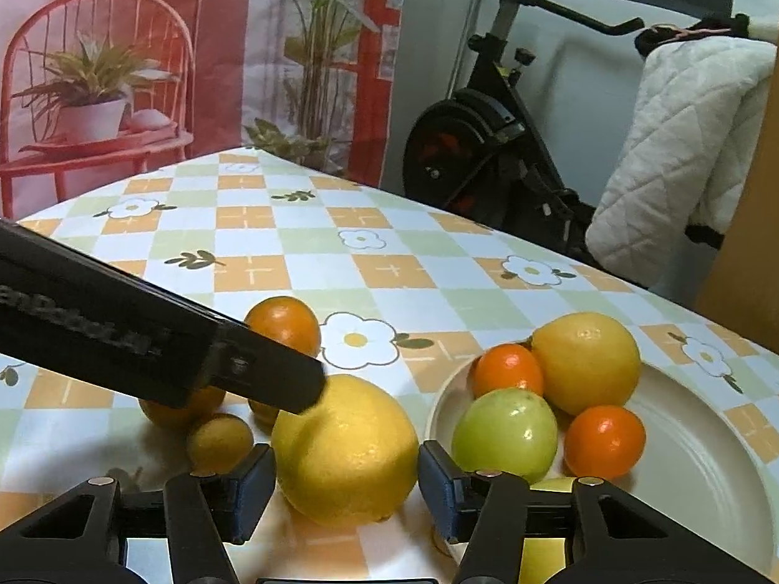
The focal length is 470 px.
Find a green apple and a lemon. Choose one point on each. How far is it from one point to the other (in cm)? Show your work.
Green apple: pixel (508, 432), depth ≈ 17.3 cm
Lemon: pixel (345, 457), depth ≈ 13.6 cm
Difference across the image ≈ 6.4 cm
Depth difference = 17.3 − 13.6 = 3.7 cm
Straight-line distance = √(difference across the image² + depth difference²) = √(6.4² + 3.7²) = 7.4 cm
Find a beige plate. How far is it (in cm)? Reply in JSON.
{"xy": [695, 472], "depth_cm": 19.9}
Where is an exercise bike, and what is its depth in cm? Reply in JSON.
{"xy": [477, 159], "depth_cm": 113.9}
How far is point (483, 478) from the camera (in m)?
0.099
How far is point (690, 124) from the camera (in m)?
0.515
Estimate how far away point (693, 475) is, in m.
0.197
